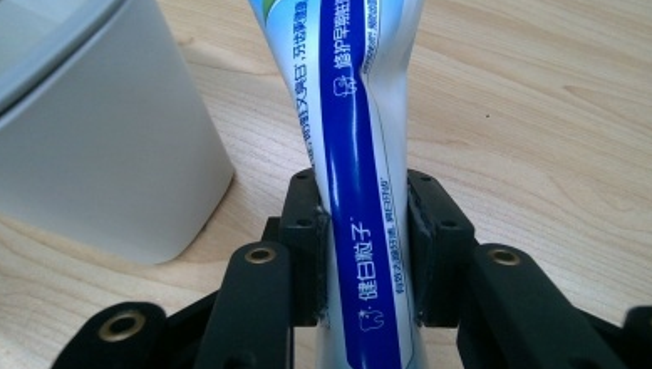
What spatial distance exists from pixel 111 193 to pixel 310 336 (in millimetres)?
99

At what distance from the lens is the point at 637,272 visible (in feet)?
0.55

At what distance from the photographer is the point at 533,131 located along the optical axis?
19.8cm

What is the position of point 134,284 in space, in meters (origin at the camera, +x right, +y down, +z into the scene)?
(-0.089, 0.047, 0.169)

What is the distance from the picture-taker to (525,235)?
175mm

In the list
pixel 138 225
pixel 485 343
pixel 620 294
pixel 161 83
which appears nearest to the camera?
pixel 485 343

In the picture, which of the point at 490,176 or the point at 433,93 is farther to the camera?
the point at 433,93

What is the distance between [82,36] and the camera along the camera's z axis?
0.257ft

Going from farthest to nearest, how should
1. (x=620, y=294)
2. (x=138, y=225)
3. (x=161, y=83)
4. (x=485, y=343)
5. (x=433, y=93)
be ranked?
(x=433, y=93) > (x=620, y=294) > (x=138, y=225) > (x=161, y=83) > (x=485, y=343)

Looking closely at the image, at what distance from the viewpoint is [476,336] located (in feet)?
0.23

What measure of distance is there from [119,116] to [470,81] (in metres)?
0.19

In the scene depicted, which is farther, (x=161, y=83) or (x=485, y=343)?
(x=161, y=83)

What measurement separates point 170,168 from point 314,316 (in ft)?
0.26

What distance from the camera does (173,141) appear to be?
0.402 feet

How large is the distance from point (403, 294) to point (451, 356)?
0.311ft

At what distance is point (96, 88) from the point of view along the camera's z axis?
0.09 m

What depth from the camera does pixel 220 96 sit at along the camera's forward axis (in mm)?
212

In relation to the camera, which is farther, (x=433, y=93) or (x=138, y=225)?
(x=433, y=93)

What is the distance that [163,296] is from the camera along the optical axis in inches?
6.57

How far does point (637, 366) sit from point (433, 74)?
0.605ft

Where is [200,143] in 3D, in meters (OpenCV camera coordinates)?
(-0.048, -0.016, 0.139)

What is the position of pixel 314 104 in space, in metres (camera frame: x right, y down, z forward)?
(-0.003, -0.018, 0.083)

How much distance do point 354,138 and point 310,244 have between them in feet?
0.08
